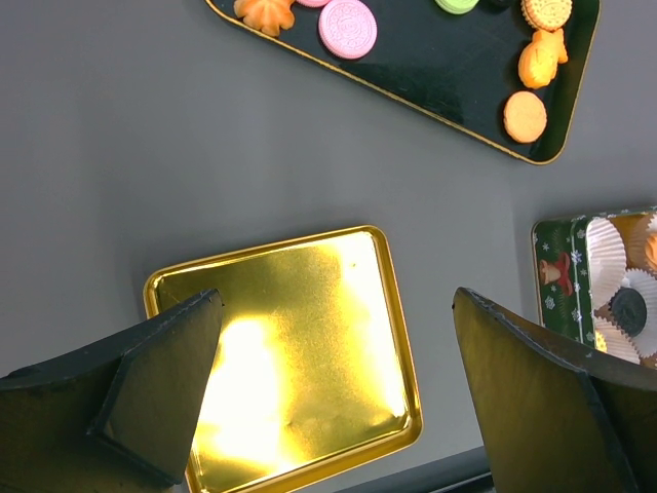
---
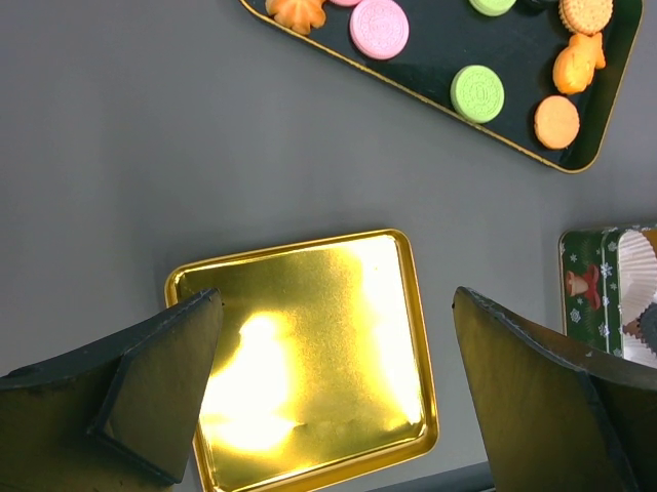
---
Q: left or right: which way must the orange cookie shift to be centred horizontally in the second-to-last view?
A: Left
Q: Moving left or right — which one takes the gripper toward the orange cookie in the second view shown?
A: Right
